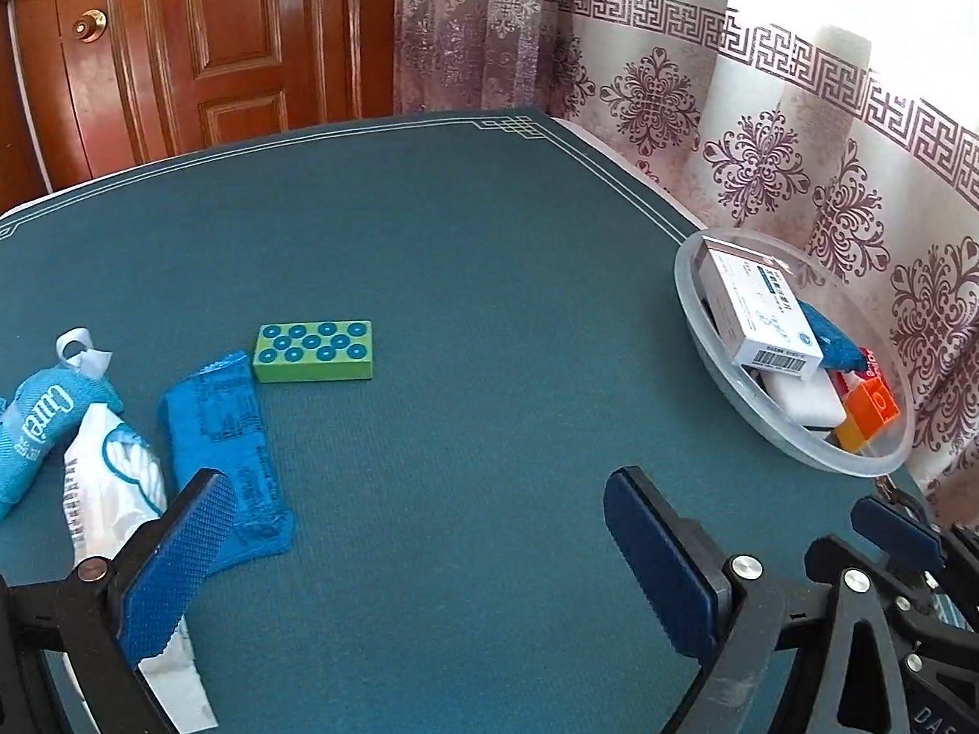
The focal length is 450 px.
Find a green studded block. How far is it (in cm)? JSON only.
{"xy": [294, 349], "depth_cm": 22.2}
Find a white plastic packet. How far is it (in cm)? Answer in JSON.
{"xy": [115, 488], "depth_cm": 13.1}
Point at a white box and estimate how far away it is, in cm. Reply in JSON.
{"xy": [764, 329], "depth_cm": 19.3}
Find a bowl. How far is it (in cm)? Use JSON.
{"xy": [808, 286], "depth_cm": 28.7}
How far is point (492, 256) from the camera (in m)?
0.305
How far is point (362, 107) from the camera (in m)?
0.923
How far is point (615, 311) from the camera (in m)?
0.272
